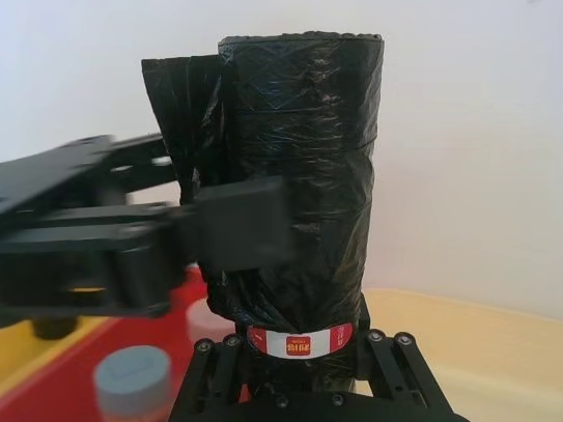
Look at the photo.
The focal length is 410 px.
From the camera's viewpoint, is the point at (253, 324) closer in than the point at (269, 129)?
No

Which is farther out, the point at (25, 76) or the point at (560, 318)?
point at (25, 76)

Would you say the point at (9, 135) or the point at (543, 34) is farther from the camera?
point at (9, 135)

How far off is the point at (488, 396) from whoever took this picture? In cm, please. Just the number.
37.0

